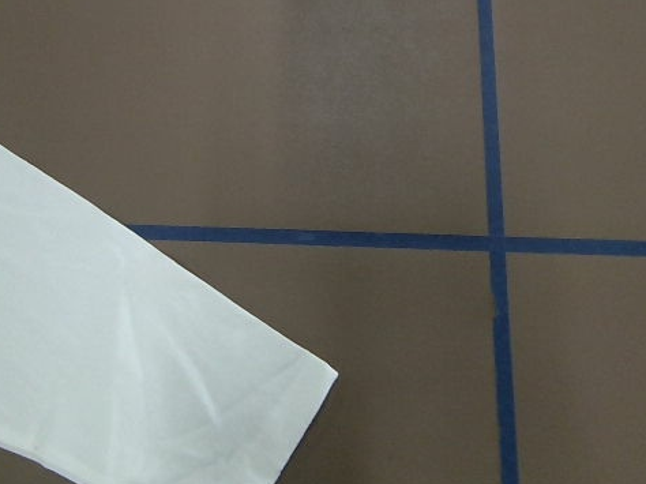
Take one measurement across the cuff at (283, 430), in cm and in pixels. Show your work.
Real span ≈ 2.4 cm
Edge pixels: (265, 419), (299, 441)
Span in pixels = √((299 - 265)² + (441 - 419)²) = 40 px
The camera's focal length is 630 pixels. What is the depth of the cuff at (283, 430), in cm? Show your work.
Distance = focal length · real span / span in pixels = 630 · 2.4 / 40 = 37.8 cm
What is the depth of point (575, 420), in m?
0.362
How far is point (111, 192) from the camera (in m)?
0.432
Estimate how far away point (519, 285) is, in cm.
38.9
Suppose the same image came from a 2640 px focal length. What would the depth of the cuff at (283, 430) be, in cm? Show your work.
Distance = focal length · real span / span in pixels = 2640 · 2.4 / 40 = 158.4 cm
